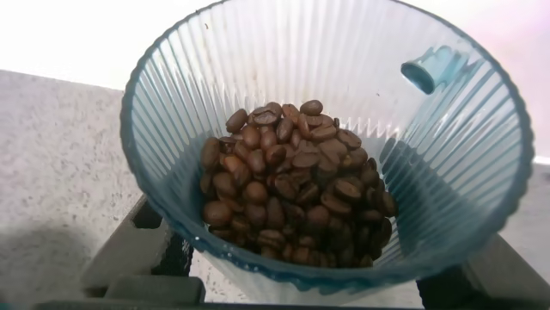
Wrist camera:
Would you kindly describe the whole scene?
A clear, bluish ribbed cup partly filled with roasted coffee beans is seen from above. Dark gripper parts are visible near the bottom corners, and a speckled grey surface lies behind the cup. The background at the top is bright and pale.
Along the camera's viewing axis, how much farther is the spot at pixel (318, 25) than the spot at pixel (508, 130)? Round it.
0.04 metres
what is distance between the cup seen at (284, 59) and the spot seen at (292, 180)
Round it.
0.06 metres
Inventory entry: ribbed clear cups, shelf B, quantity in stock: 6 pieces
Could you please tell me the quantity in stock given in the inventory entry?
The inventory entry gives a quantity of 6 pieces in stock.
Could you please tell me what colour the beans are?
The beans are brown.
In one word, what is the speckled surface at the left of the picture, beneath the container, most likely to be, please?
Countertop
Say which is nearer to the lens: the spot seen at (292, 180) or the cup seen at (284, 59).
The spot seen at (292, 180)
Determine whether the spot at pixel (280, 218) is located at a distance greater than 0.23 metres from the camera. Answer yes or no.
No
